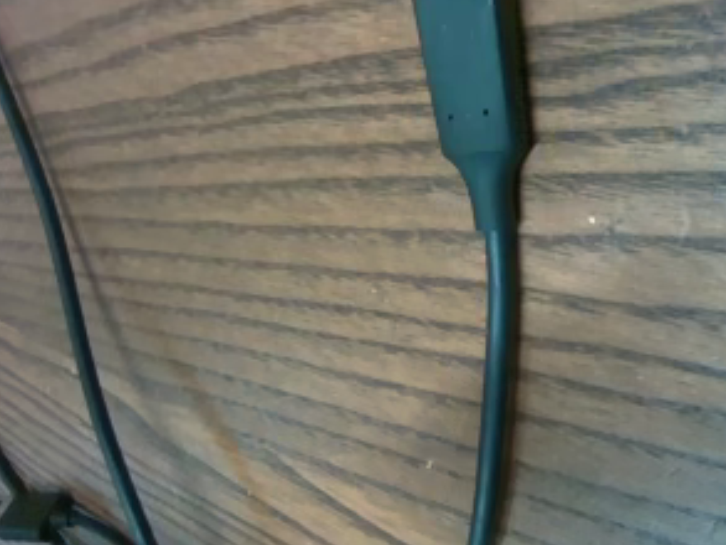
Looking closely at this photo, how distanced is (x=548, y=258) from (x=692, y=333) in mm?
26

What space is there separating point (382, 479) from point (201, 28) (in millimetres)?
99

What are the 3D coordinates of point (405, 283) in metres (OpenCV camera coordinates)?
(0.008, 0.002, 0.148)

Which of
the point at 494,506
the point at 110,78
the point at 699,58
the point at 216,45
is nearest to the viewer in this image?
the point at 699,58

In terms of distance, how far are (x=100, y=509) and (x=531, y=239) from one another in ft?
0.598

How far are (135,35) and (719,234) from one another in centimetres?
14.1

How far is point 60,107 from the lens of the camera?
223mm

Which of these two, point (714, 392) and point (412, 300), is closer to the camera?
point (714, 392)

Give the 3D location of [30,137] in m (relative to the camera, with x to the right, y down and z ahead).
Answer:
(-0.087, -0.036, 0.237)

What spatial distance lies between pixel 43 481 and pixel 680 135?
0.243m

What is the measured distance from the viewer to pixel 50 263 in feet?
0.801

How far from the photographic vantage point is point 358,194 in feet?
0.500

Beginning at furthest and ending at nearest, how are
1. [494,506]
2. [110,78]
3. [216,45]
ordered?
[110,78], [216,45], [494,506]

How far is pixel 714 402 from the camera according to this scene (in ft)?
0.354

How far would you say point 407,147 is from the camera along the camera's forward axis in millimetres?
142

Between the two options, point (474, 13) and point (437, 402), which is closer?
point (474, 13)

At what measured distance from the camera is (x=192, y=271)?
0.195 m

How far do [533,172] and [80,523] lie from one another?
20.0 centimetres

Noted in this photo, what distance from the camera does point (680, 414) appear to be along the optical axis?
0.112 metres

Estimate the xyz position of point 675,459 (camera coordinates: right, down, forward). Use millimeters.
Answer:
(47, 28, 114)

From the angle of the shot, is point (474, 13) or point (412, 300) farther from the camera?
point (412, 300)

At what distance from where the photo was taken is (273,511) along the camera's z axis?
0.191 metres

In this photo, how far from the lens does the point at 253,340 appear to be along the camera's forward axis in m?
0.183
